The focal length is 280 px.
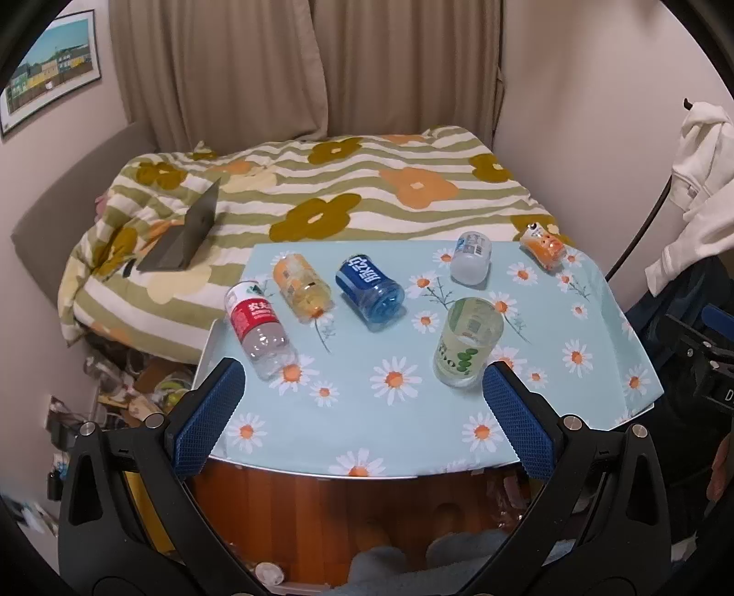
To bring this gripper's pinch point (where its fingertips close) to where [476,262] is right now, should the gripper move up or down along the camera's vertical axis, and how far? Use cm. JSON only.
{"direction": "up", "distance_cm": 6.3}

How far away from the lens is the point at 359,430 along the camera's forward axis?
11.72 inches

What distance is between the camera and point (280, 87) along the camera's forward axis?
1.175 meters

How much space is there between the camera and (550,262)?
0.434 meters

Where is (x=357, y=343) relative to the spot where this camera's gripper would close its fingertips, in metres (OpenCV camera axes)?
(-0.010, 0.050, 0.250)

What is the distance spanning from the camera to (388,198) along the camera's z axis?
90.8cm

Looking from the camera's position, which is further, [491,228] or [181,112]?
[181,112]

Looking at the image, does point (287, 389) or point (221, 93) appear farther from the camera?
point (221, 93)

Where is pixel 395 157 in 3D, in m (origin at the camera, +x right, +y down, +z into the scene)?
(0.131, -0.529, 1.132)

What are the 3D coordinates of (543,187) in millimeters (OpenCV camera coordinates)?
(797, -417, 1032)

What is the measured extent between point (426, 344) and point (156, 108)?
1.860 metres

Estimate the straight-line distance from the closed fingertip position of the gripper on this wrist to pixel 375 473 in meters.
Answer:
0.220

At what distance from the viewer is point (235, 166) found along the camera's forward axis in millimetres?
1135

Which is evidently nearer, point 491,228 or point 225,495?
point 491,228

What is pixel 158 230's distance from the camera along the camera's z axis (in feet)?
2.931

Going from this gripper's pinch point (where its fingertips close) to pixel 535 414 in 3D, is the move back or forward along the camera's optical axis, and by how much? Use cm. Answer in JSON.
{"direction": "back", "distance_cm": 6.0}

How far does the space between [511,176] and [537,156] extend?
0.214 metres

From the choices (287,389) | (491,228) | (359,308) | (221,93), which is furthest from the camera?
(221,93)

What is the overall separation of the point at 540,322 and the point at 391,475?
31.8 centimetres

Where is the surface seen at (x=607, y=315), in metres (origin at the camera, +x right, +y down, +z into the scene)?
(0.431, 0.061, 0.363)

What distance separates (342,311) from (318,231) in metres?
0.459

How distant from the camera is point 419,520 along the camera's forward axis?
70.4cm

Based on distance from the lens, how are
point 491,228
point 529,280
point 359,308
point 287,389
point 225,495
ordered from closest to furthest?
1. point 287,389
2. point 359,308
3. point 529,280
4. point 491,228
5. point 225,495

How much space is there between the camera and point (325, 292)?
40.1 cm

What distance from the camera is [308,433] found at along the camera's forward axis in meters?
0.296

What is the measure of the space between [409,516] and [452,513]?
15.2 centimetres

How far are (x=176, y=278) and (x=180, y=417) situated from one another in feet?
2.752
